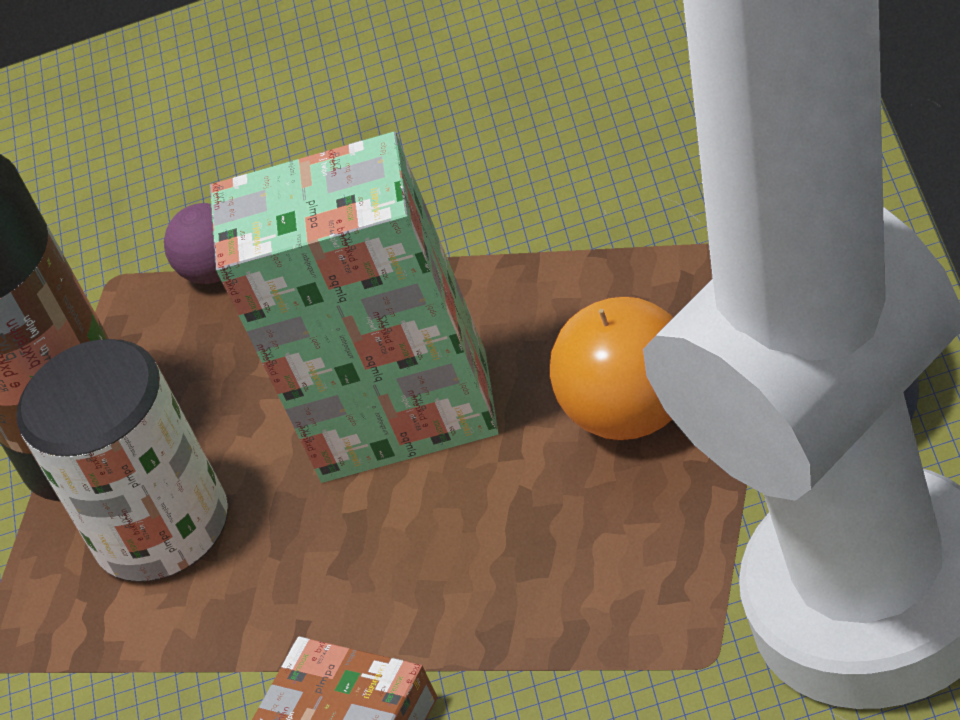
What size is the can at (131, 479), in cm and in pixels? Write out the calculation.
True size ≈ 12.6 cm
Edge pixels: (63, 351), (180, 570)
Apparent size = √((180 - 63)² + (570 - 351)²) = 248 px
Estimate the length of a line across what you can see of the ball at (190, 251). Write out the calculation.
True size ≈ 4.1 cm
Edge pixels: (185, 207), (194, 282)
Apparent size = √((194 - 185)² + (282 - 207)²) = 76 px
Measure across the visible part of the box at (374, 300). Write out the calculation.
True size ≈ 10.8 cm
Edge pixels: (256, 349), (451, 269)
Apparent size = √((451 - 256)² + (349 - 269)²) = 211 px
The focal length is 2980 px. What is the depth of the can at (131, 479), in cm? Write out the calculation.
Depth = focal length × true size / apparent size = 2980 × 12.6 / 248 = 151.4 cm
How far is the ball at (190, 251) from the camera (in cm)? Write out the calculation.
Depth = focal length × true size / apparent size = 2980 × 4.1 / 76 = 160.8 cm
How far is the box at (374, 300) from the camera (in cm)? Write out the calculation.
Depth = focal length × true size / apparent size = 2980 × 10.8 / 211 = 152.5 cm
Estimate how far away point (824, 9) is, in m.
1.02
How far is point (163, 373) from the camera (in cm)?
160.3
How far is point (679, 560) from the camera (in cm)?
142.2
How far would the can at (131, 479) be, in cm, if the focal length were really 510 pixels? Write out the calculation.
Depth = focal length × true size / apparent size = 510 × 12.6 / 248 = 25.9 cm
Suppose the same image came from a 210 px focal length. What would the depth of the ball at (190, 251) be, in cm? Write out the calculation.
Depth = focal length × true size / apparent size = 210 × 4.1 / 76 = 11.3 cm
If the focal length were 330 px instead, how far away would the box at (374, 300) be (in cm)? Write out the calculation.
Depth = focal length × true size / apparent size = 330 × 10.8 / 211 = 16.9 cm
